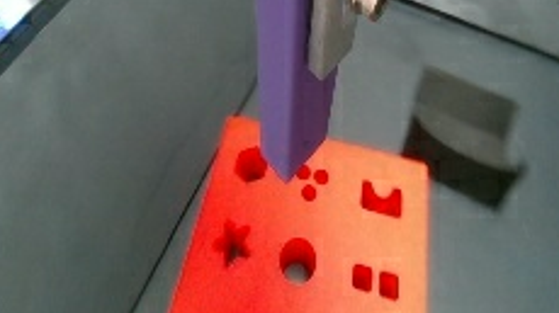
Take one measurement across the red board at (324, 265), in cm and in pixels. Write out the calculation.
Physical span ≈ 23.1 cm
Endpoints: (185, 265), (426, 265)
Span in the image = 426 - 185 = 241 px
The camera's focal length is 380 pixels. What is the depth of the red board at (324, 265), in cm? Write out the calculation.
Depth = focal length * physical span / span in the image = 380 * 23.1 / 241 = 36.4 cm
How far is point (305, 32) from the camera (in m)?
0.139
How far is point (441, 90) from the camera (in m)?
0.498
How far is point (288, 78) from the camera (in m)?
0.152
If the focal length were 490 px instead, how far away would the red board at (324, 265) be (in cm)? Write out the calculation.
Depth = focal length * physical span / span in the image = 490 * 23.1 / 241 = 47.0 cm
